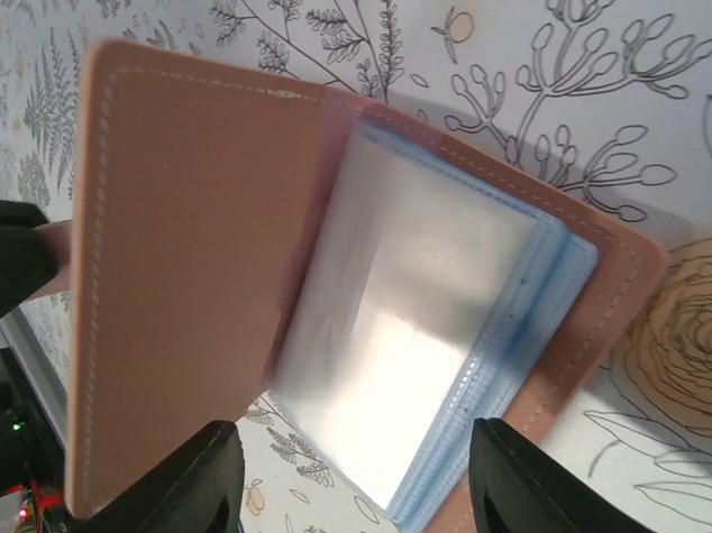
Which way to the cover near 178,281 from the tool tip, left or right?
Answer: Pretty sure it's left.
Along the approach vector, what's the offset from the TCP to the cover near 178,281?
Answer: It's 0.021 m.
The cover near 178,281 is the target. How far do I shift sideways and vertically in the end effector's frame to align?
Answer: It's 0.040 m left and 0.025 m up in the gripper's frame.
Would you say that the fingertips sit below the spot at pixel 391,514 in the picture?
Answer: No.
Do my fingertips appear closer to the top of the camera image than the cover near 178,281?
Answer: No.
